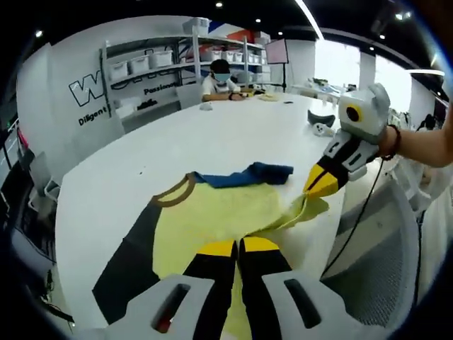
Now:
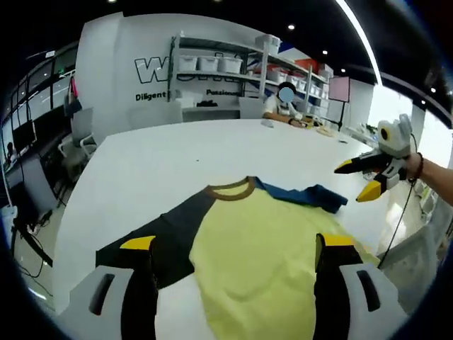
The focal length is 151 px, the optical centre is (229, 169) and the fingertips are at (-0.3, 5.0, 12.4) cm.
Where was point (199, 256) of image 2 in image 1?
[160, 266]
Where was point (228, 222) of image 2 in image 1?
[176, 226]
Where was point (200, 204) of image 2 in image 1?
[150, 217]
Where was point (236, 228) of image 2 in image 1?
[184, 229]
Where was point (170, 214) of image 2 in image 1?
[130, 235]
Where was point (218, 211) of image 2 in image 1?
[166, 218]
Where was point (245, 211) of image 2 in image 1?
[190, 210]
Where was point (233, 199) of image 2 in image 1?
[176, 202]
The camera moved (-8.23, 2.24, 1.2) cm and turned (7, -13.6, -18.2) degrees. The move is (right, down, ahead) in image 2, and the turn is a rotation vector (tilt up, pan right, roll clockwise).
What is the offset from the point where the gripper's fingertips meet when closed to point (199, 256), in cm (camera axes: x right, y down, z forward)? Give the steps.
Same point in image 1: (160, 266)
Lens distortion: too large to triangulate
Estimated depth ~ 21.7 cm
Right of the camera ~ -5.0 cm
Down from the camera ~ 14.5 cm
From the fingertips = (right, down, depth) - fingertips = (-5.0, 14.5, 21.7) - (-0.3, 5.0, 12.4) = (-4.7, 9.5, 9.3) cm
Between the fingers? no
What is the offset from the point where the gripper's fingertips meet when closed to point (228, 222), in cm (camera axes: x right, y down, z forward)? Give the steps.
Same point in image 1: (176, 226)
Lens distortion: too large to triangulate
Estimated depth ~ 29.7 cm
Right of the camera ~ -0.3 cm
Down from the camera ~ 10.8 cm
From the fingertips = (right, down, depth) - fingertips = (-0.3, 10.8, 29.7) - (-0.3, 5.0, 12.4) = (0.0, 5.8, 17.3) cm
Between the fingers? no
